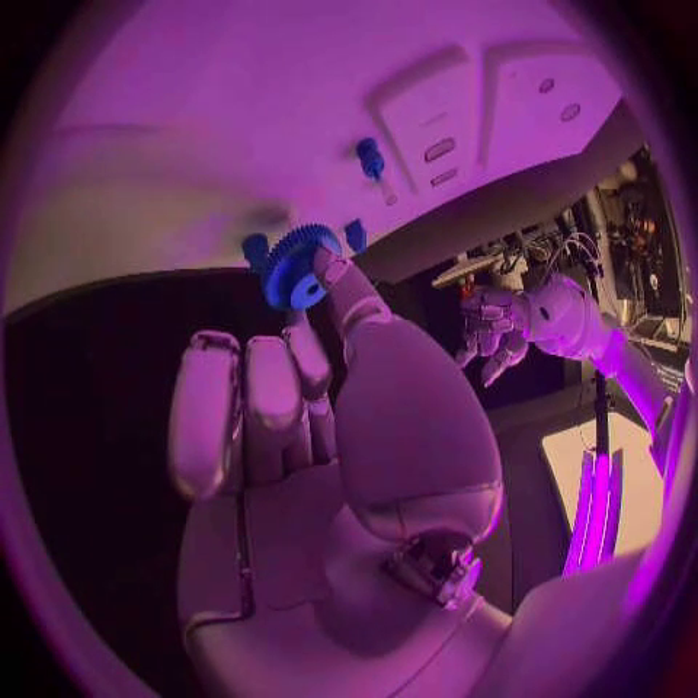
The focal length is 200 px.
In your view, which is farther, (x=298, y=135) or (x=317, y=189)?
(x=317, y=189)

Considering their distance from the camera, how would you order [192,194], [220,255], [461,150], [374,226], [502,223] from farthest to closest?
[502,223]
[374,226]
[220,255]
[461,150]
[192,194]

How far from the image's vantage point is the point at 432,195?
0.154 m

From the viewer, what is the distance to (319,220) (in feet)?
0.507

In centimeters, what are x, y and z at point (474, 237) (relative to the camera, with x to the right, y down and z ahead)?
(30.0, -20.2, 36.1)

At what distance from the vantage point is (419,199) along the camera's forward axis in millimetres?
167

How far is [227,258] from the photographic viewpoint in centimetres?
14.4

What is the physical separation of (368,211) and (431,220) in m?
0.113

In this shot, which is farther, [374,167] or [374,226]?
[374,226]

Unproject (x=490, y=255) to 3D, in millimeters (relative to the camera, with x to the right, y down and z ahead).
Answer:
(1015, -514, 1064)

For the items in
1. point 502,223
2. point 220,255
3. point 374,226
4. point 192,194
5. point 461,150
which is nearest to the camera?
point 192,194

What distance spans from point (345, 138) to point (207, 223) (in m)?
0.094

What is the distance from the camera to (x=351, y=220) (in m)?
0.173

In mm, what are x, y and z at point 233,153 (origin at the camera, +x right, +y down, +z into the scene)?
(-52, -74, 66)

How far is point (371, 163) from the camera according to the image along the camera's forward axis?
0.092 meters

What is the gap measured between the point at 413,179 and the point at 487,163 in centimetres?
7.8

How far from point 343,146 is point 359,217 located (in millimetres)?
87

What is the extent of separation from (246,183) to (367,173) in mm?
69

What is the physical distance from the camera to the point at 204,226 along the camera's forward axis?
9.8 cm

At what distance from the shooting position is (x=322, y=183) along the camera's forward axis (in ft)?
0.371

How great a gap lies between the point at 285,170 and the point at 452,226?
281 millimetres

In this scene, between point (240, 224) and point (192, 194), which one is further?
point (240, 224)

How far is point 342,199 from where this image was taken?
5.46 inches
